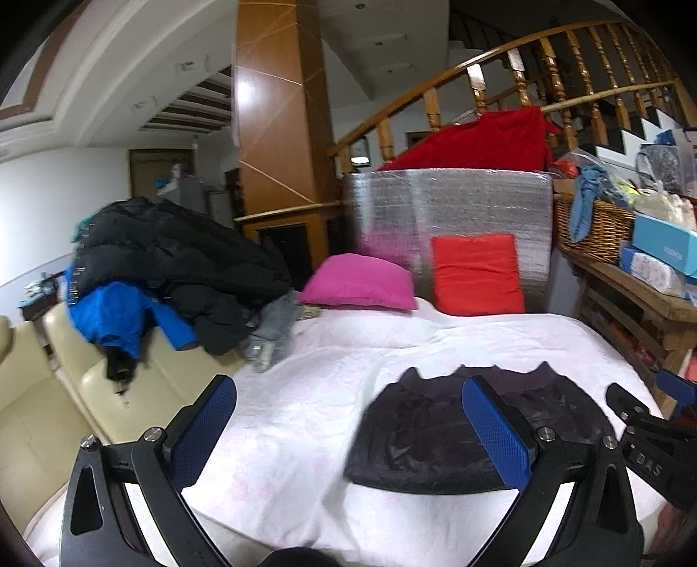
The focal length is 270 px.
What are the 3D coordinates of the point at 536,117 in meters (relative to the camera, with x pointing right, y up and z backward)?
(0.871, 0.839, -0.789)

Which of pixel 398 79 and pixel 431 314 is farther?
pixel 398 79

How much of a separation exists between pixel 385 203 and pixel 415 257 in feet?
0.972

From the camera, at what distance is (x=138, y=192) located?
3.065 meters

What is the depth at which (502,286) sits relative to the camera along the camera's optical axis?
0.985 m

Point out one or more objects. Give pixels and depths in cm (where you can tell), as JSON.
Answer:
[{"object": "bed cover", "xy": [305, 393], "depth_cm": 65.9}, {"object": "cream sofa", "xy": [52, 406]}]

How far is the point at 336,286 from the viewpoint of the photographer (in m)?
0.903

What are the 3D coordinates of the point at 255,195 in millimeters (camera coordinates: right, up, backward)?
(-439, 491, -1144)

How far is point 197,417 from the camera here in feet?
0.257

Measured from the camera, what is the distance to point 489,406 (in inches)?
3.34

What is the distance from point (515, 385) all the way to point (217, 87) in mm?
4199

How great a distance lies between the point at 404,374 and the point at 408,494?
0.301m

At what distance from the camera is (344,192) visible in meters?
1.220

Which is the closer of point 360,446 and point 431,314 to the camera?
point 360,446

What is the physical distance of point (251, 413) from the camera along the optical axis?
60.4 centimetres

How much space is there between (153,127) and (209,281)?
13.809 feet

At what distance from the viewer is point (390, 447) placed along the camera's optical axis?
39.4cm

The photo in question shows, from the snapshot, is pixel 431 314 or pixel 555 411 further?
pixel 431 314
